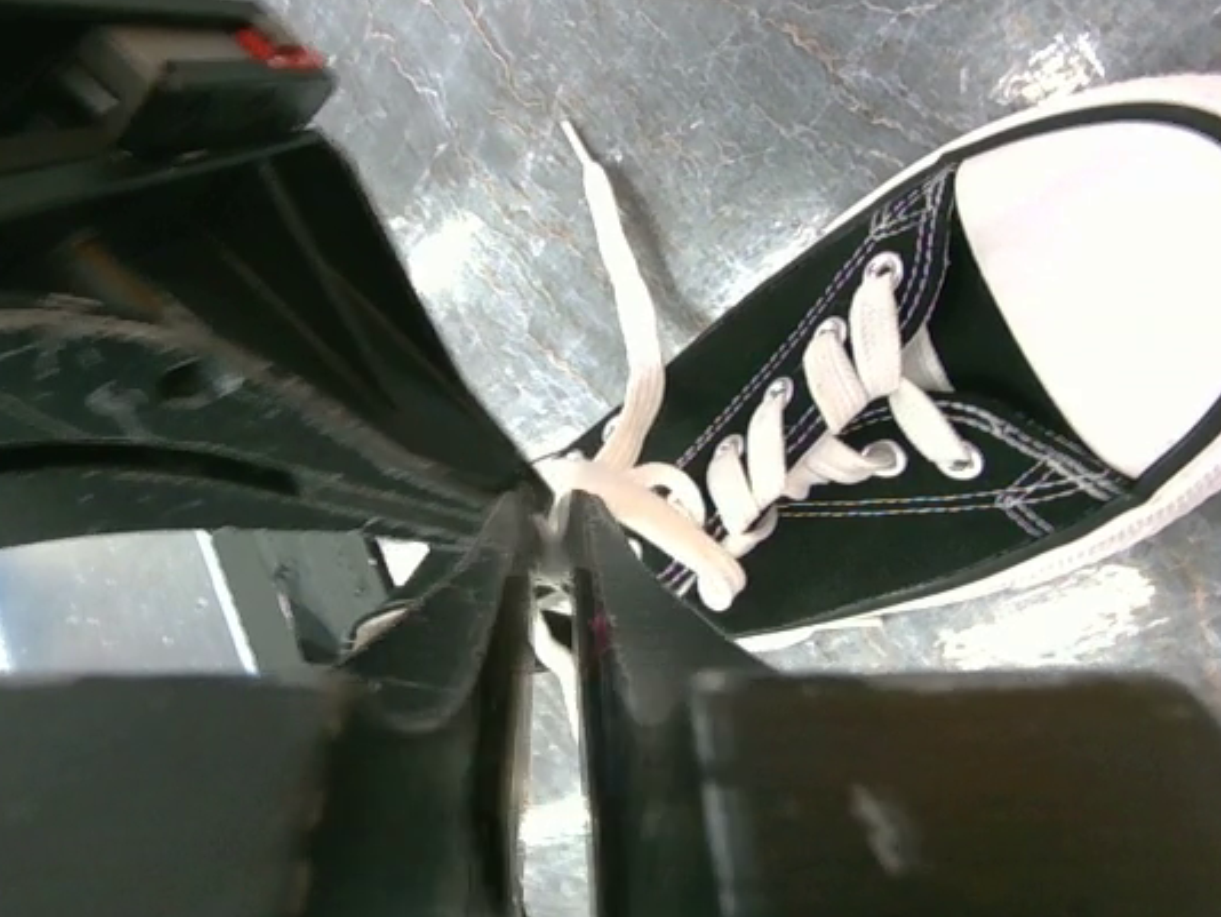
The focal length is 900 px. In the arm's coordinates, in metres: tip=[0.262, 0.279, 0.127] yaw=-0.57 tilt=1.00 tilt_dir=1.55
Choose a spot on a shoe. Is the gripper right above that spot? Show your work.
Shoe: pixel (1034, 348)
Spot straight below the gripper: (719, 473)
Error right in the image: about 0.058 m
Error up in the image: about 0.026 m
Image right, in the arm's axes = (cos(yaw), sin(yaw)) = (cos(-0.57), sin(-0.57)) = (0.842, -0.540)
Image up, in the arm's axes = (-sin(yaw), cos(yaw)) = (0.540, 0.842)
Move = error right * image right + error up * image up = 0.058 * (0.842, -0.540) + 0.026 * (0.540, 0.842) = (0.063, -0.009) m
New position = tip + move = (0.262, 0.279) + (0.063, -0.009) = (0.325, 0.270) m
Distance to move = sqrt(0.063^2 + (-0.009)^2) = 0.064 m
Lined up (within 0.02 m)? 0.064 >= 0.02, so no
